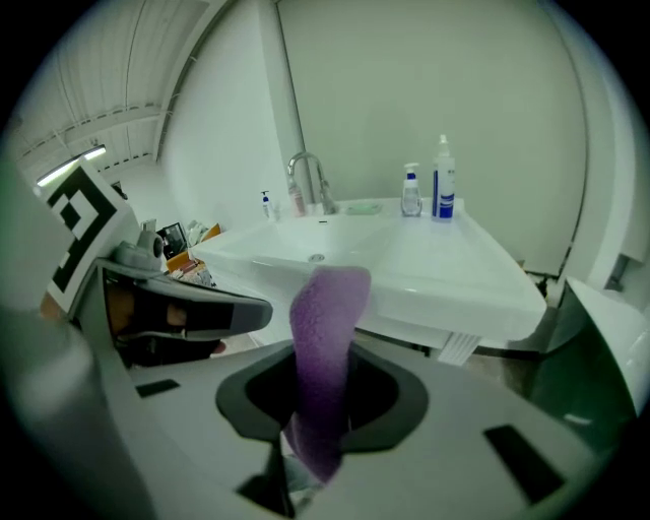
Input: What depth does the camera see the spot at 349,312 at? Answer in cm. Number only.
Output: 9.2
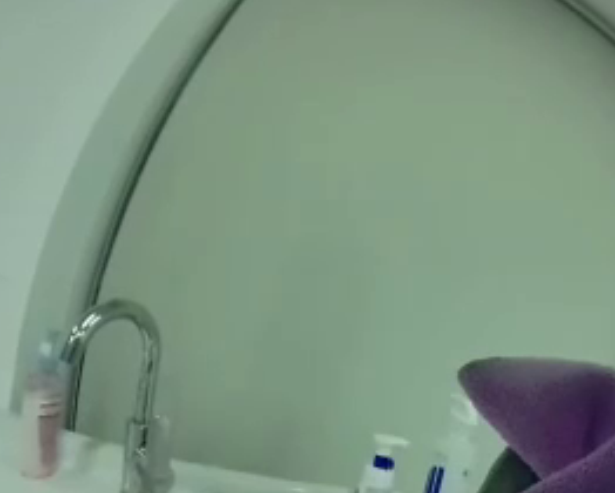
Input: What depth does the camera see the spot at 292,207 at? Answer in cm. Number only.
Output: 79.4
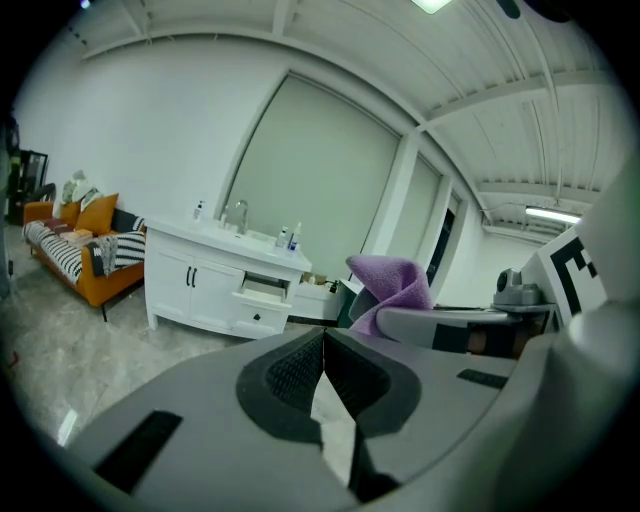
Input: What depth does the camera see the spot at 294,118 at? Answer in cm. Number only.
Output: 117.4
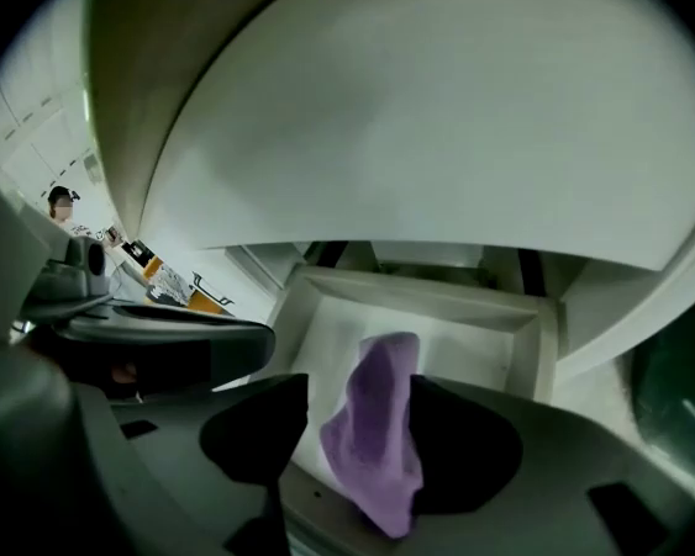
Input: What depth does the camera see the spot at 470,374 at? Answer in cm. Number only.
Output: 13.6
